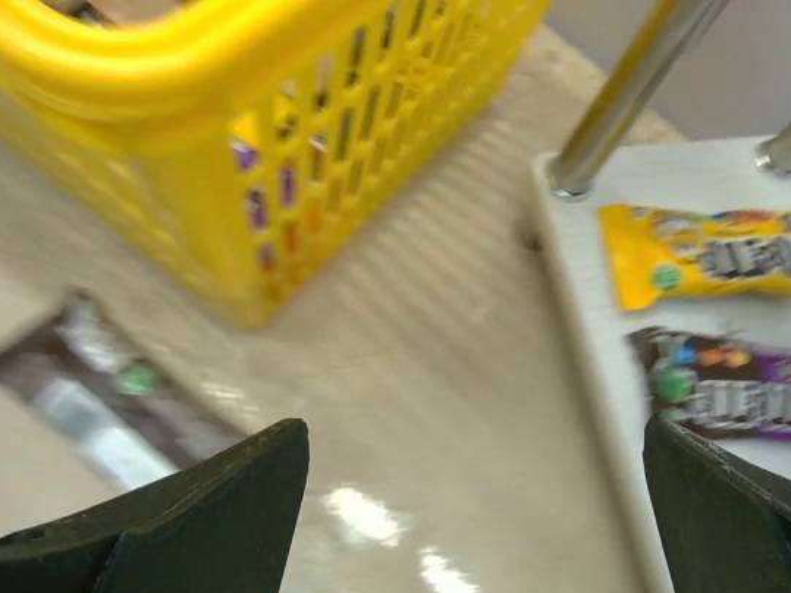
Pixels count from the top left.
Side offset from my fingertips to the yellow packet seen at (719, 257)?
right by 13.4 cm

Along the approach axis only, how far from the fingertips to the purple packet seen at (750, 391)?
approx. 9.9 cm

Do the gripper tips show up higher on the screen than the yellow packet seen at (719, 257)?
no

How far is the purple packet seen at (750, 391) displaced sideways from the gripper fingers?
right by 14.3 cm

